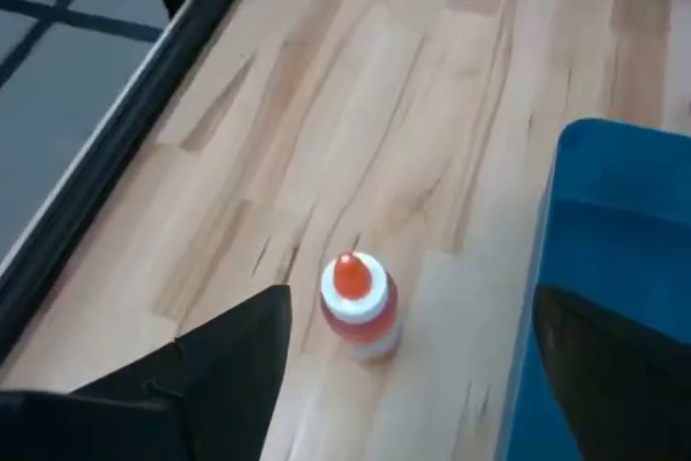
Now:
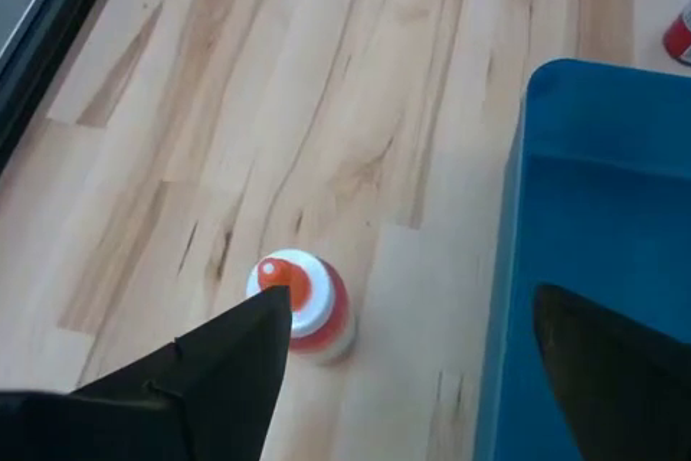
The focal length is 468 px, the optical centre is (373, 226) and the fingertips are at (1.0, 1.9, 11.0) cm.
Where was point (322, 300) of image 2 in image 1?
[379, 295]
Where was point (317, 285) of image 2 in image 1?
[376, 281]
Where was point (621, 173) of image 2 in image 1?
[644, 220]
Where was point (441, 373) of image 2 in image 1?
[470, 383]
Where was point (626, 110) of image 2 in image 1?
[648, 165]
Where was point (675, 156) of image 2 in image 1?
out of view
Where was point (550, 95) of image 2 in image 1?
[578, 149]
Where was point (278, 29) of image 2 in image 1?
[349, 80]
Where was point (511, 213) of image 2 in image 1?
[539, 245]
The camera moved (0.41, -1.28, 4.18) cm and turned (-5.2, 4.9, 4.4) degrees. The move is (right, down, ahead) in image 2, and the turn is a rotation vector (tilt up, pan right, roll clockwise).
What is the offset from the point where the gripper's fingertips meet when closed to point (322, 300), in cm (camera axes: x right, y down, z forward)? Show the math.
Match in image 1: (379, 295)
Lens distortion: small
Corrected for the turn = (379, 295) rotated by (5.2, -4.9, -4.4) degrees = (343, 253)
Parallax in y = 253 - 300 = -47 px
Pixels from centre = 253 - 226 = 27 px
Depth = (focal length * move down - pixels from centre * move ahead) / parallax = (468 * (-1.28) - 27 * 4.18) / (-47) = (-599.04 - 112.86) / (-47) = -711.9 / (-47) = 15.1 cm
Right of the camera = (x - centre x) * depth / focal length = (322 - 373) * 15.1 / 468 = -1.6 cm
Down from the camera = (y - centre y) * depth / focal length = (300 - 226) * 15.1 / 468 = 2.4 cm
From the fingertips = (right, down, depth) - fingertips = (-1.6, 2.4, 15.1) - (1.0, 1.9, 11.0) = (-2.6, 0.5, 4.1) cm
Would the fingertips close on that exact spot? no
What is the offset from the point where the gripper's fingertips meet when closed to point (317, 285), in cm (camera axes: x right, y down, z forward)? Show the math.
Match in image 1: (376, 281)
Lens distortion: small
Corrected for the turn = (376, 281) rotated by (5.2, -4.9, -4.4) degrees = (339, 240)
Parallax in y = 240 - 285 = -45 px
Pixels from centre = 240 - 226 = 14 px
Depth = (focal length * move down - pixels from centre * move ahead) / parallax = (468 * (-1.28) - 14 * 4.18) / (-45) = (-599.04 - 58.52) / (-45) = -657.56 / (-45) = 14.6 cm
Right of the camera = (x - centre x) * depth / focal length = (317 - 373) * 14.6 / 468 = -1.7 cm
Down from the camera = (y - centre y) * depth / focal length = (285 - 226) * 14.6 / 468 = 1.8 cm
From the fingertips = (right, down, depth) - fingertips = (-1.7, 1.8, 14.6) - (1.0, 1.9, 11.0) = (-2.7, -0.1, 3.6) cm
Would the fingertips close on that exact spot? no
